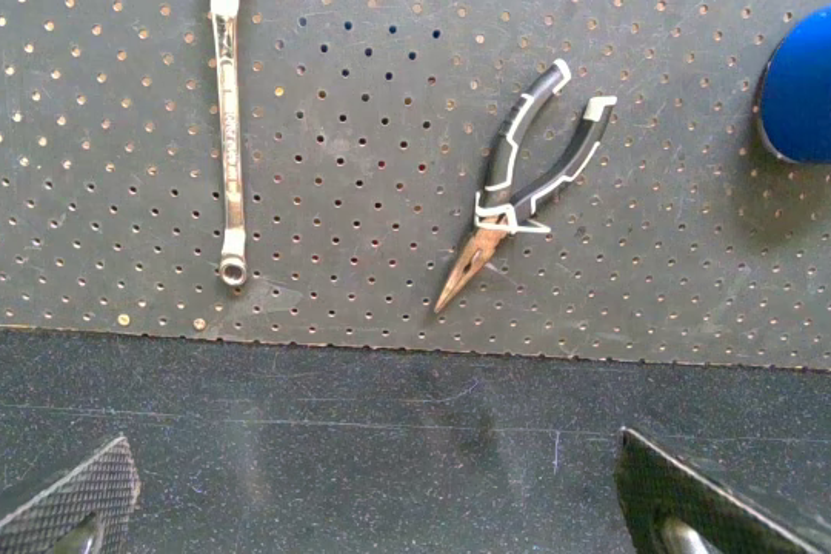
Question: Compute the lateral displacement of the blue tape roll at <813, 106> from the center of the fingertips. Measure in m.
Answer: 0.243 m to the right

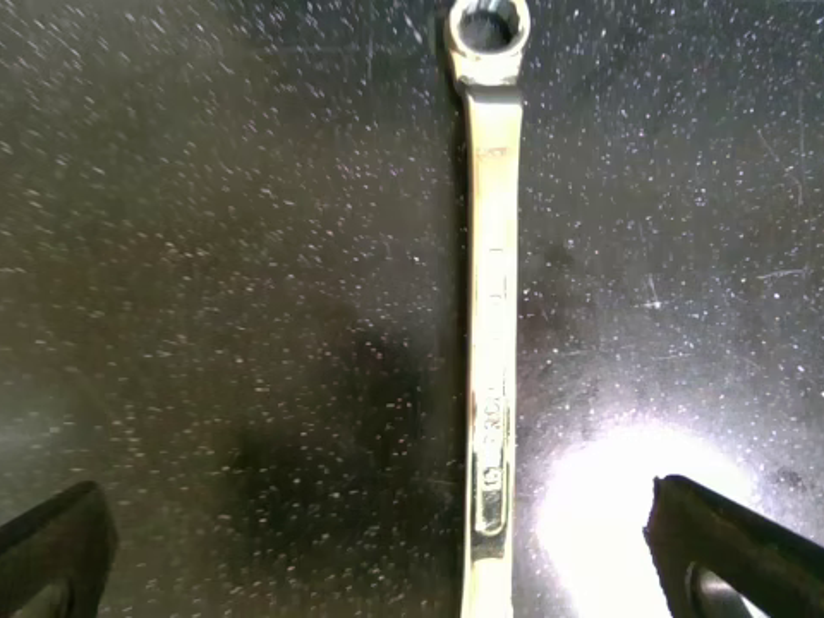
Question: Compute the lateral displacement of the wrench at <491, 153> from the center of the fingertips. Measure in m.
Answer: 0.027 m to the right

